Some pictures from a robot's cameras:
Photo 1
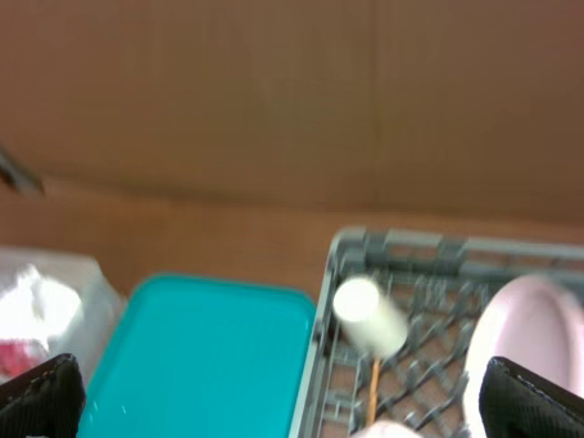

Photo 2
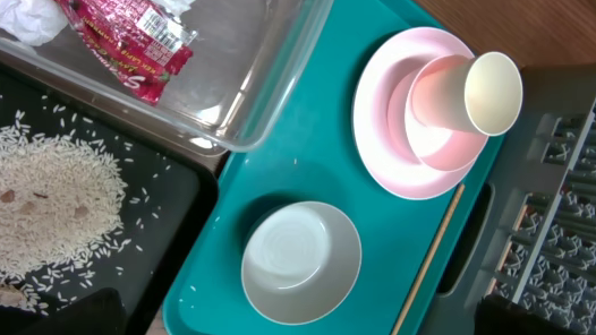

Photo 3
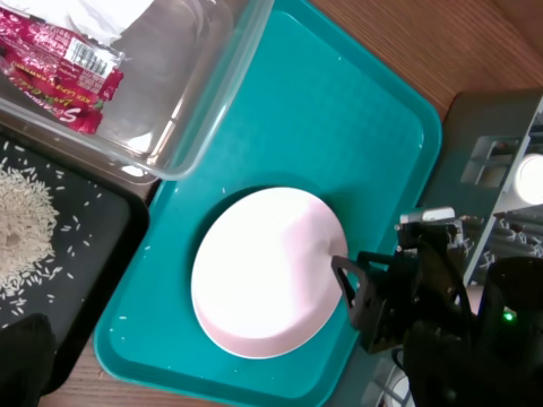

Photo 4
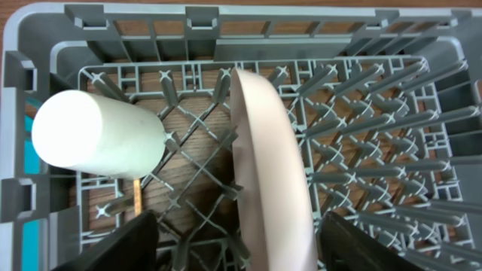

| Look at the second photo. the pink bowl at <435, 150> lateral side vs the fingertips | right |
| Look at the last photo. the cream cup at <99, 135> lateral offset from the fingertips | 3.9 inches left |
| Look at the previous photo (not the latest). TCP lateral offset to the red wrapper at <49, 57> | 5.2 inches left |
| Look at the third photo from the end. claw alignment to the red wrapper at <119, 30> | 5.0 inches left, 2.1 inches up |
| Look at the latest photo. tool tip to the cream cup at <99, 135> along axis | 3.3 inches |
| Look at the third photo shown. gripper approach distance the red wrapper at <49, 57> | 8.5 inches |
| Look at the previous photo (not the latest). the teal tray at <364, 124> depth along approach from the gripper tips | 14.0 inches |
